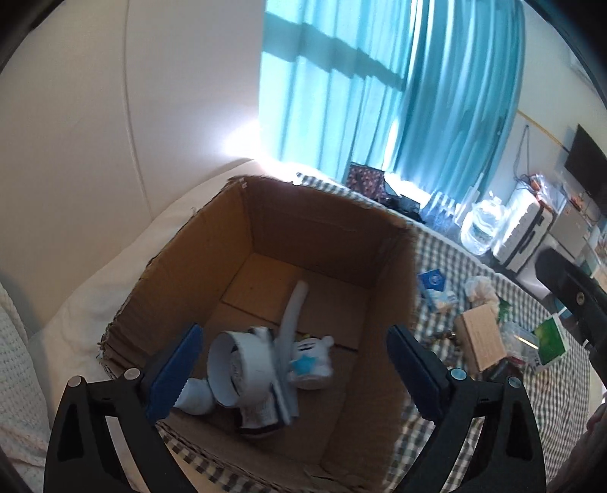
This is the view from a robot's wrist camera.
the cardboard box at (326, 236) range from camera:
30 centimeters
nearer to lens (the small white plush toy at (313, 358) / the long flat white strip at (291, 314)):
the small white plush toy
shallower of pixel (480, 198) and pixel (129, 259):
pixel (129, 259)
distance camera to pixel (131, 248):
39 centimeters
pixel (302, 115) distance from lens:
79 centimeters
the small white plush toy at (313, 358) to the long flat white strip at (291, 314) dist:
8 centimeters
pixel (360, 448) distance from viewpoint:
14 centimeters
